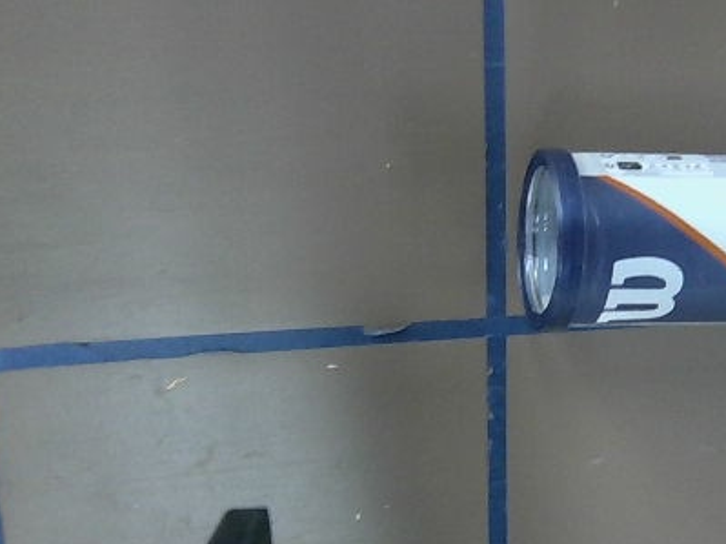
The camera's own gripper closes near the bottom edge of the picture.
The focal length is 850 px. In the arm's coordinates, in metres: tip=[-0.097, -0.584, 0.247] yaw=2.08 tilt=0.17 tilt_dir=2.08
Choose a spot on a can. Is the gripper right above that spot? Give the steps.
Can: at (630, 237)
Going straight down, the gripper lands at: (416, 293)
Error right in the image ≈ 0.078 m
Error up in the image ≈ 0.031 m
Image right, in the arm's axes = (cos(yaw), sin(yaw)) = (cos(2.08), sin(2.08)) = (-0.487, 0.873)
Image up, in the arm's axes = (-sin(yaw), cos(yaw)) = (-0.873, -0.487)
Move = error right × image right + error up × image up = 0.078 × (-0.487, 0.873) + 0.031 × (-0.873, -0.487) = (-0.065, 0.053) m
Target = tip + move = (-0.097, -0.584) + (-0.065, 0.053) = (-0.162, -0.531) m
Length of the move = √((-0.065)² + 0.053²) = 0.084 m
Lined up (within 0.02 m)? 0.084 ≥ 0.02, so no
